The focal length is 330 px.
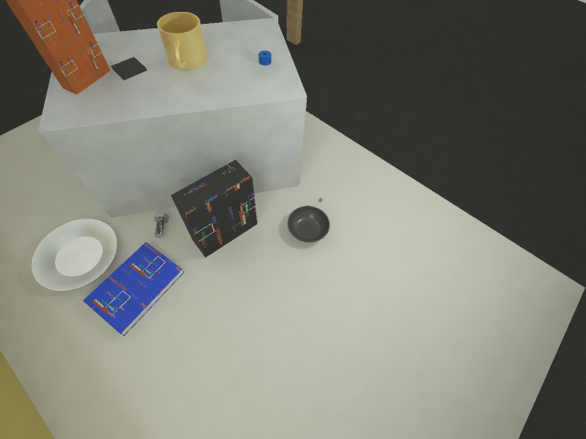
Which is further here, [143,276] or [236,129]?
[143,276]

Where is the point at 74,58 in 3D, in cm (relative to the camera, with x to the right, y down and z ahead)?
(-40.6, -30.0, 61.0)

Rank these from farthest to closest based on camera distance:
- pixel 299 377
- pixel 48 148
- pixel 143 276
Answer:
pixel 48 148
pixel 143 276
pixel 299 377

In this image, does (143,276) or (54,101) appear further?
(143,276)

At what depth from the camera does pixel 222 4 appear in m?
0.954

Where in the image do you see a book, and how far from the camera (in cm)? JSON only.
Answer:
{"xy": [134, 288], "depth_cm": 72.3}

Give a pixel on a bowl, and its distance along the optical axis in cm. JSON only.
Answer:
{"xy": [309, 224], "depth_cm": 84.3}

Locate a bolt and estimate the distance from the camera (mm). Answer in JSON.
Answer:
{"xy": [160, 223], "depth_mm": 807}

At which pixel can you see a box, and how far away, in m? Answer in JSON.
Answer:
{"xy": [218, 207], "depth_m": 0.676}

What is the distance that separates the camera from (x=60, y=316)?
2.313 ft

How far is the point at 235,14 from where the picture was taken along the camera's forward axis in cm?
93.2

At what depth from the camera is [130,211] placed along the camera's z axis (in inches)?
32.89

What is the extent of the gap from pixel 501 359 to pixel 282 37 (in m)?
0.863

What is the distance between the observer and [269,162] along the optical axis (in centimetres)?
80.1

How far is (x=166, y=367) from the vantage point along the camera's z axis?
66.1 centimetres

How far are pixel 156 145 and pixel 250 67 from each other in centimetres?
26.3

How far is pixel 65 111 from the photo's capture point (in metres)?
0.619

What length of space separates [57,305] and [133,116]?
17.71 inches

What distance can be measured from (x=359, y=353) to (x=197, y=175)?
1.773 ft

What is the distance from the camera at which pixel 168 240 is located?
80.9cm

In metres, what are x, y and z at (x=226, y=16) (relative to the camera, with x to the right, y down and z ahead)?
(-0.197, -0.602, 0.973)
